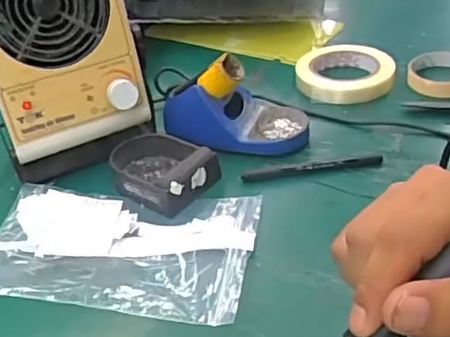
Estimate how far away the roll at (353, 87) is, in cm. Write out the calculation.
Edges: (294, 74), (395, 74)
True size ≈ 12.5 cm
Size in the image = 395 − 294 = 101 px
Focal length ≈ 600 px
Distance = focal length × true size ÷ size in the image = 600 × 12.5 ÷ 101 = 74.3 cm
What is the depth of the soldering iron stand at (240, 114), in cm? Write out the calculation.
Edges: (163, 119), (308, 119)
True size ≈ 15.7 cm
Size in the image = 308 − 163 = 145 px
Distance = focal length × true size ÷ size in the image = 600 × 15.7 ÷ 145 = 65.0 cm
